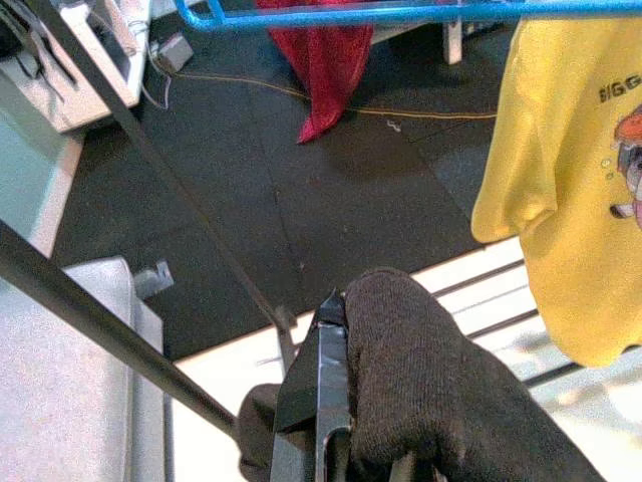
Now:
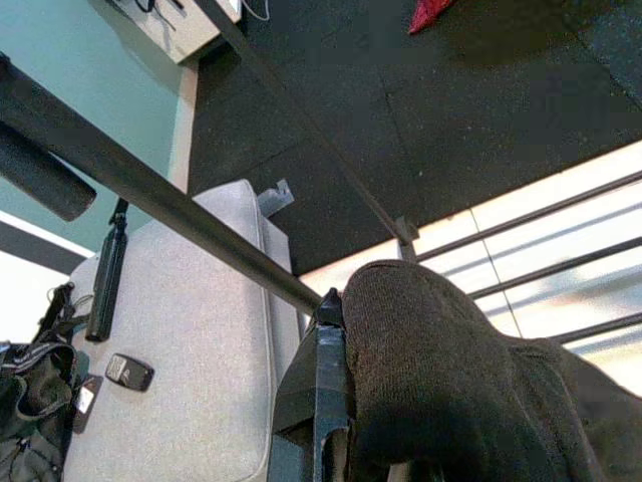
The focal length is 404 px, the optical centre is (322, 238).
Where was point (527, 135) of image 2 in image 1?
[391, 240]
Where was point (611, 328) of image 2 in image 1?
hidden
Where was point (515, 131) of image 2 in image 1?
[382, 235]
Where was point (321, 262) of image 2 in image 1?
[196, 349]
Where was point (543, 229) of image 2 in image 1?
hidden
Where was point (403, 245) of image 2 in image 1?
[281, 333]
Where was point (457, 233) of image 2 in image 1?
hidden
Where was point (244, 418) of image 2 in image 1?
out of view
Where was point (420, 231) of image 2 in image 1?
[298, 320]
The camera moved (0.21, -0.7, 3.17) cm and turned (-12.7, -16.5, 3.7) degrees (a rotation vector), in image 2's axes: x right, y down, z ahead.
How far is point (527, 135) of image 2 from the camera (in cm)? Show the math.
In image 1: (391, 240)
Lens distortion: small
With the camera's turn undone = (391, 240) rotated by (12.7, 16.5, -3.7) degrees = (522, 135)
Parallax in x = 522 - 527 = -5 px, too small to triangulate
Depth by eye ≈ 83.4 cm
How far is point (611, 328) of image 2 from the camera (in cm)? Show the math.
In image 1: hidden, so can't triangulate
Depth by eye ≈ 56.8 cm
